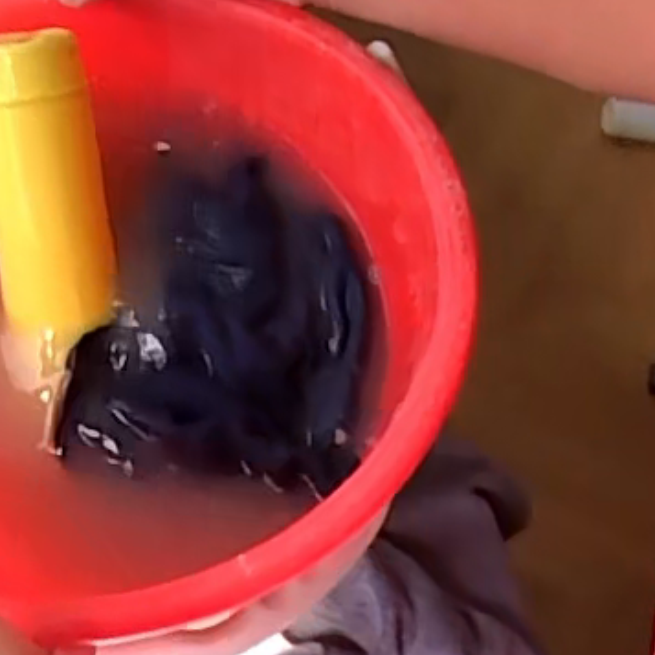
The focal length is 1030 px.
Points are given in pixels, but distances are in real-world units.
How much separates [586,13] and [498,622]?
333mm

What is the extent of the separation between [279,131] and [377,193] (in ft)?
0.20

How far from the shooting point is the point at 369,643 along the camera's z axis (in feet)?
1.86

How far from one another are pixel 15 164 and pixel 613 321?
100.6 centimetres

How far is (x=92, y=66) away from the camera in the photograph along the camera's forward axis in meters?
0.49

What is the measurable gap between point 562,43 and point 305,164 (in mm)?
129

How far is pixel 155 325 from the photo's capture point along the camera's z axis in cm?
46.7

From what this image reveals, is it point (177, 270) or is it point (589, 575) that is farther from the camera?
point (589, 575)

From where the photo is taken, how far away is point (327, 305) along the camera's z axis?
482 mm

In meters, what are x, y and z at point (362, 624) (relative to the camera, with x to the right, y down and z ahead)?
(0.019, 0.163, 0.567)

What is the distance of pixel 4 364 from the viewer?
0.45 meters

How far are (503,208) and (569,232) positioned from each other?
0.285ft

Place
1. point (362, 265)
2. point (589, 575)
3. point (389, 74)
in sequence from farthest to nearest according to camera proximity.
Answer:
1. point (589, 575)
2. point (362, 265)
3. point (389, 74)

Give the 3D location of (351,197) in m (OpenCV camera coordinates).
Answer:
(0.010, -0.059, 0.475)

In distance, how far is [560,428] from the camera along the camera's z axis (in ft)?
4.24

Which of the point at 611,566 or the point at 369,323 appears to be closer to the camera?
the point at 369,323

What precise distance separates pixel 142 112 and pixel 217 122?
0.04 meters

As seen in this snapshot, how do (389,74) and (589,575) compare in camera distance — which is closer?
(389,74)

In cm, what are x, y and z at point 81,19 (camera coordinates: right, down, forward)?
(-11.4, -14.3, 47.0)

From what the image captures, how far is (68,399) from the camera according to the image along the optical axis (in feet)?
1.48

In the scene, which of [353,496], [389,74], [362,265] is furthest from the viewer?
[362,265]

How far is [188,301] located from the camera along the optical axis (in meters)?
0.47

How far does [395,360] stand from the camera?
45.4 cm
